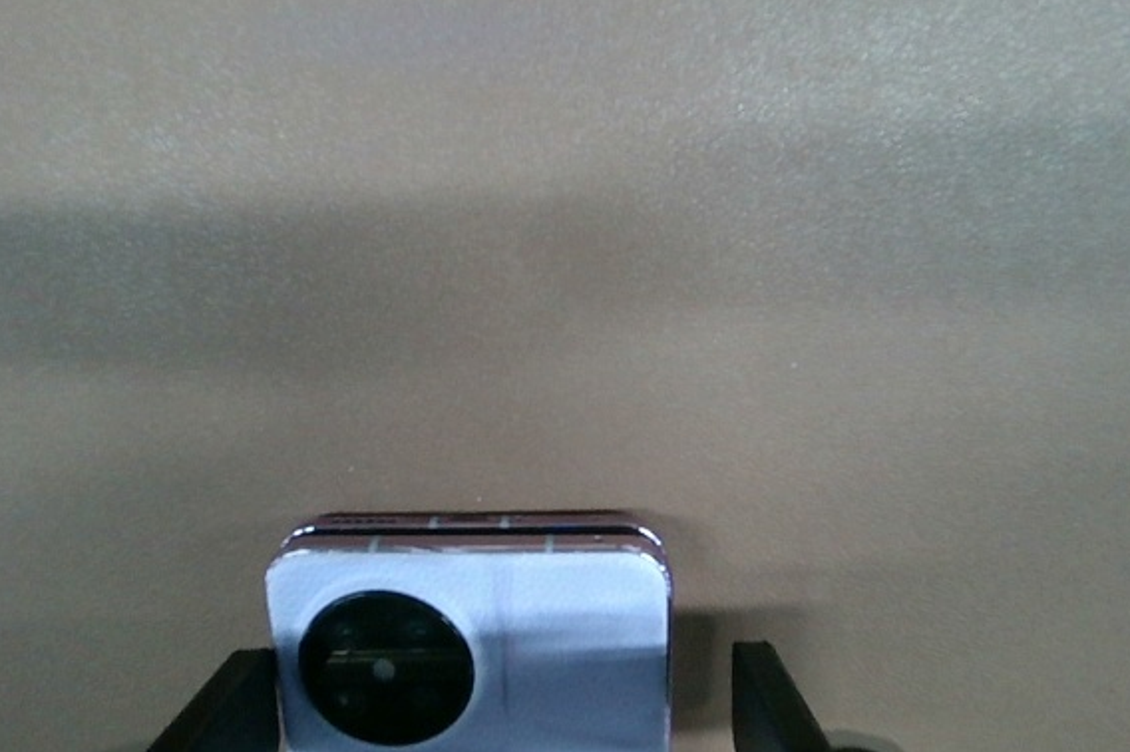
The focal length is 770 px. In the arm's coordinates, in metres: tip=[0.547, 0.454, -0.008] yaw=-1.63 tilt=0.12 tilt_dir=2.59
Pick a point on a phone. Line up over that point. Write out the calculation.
Phone: pixel (476, 683)
Going straight down, the gripper lands at: (507, 657)
Offset right in the picture ~ -0.003 m
Offset up in the picture ~ 0.011 m (as if seen from straight overhead; perspective puts the point's pixel below the landing spot)
Picture right, in the arm's axes = (cos(yaw), sin(yaw)) = (cos(-1.63), sin(-1.63)) = (-0.059, -0.998)
Picture up, in the arm's axes = (-sin(yaw), cos(yaw)) = (0.998, -0.059)
Move = offset right * picture right + offset up * picture up = -0.003 * (-0.059, -0.998) + 0.011 * (0.998, -0.059) = (0.011, 0.002) m
New position = tip + move = (0.547, 0.454) + (0.011, 0.002) = (0.558, 0.456) m
Distance to move = sqrt(0.011**2 + 0.002**2) = 0.011 m
Already lined up (within 0.02 m)? 0.011 < 0.02, so yes
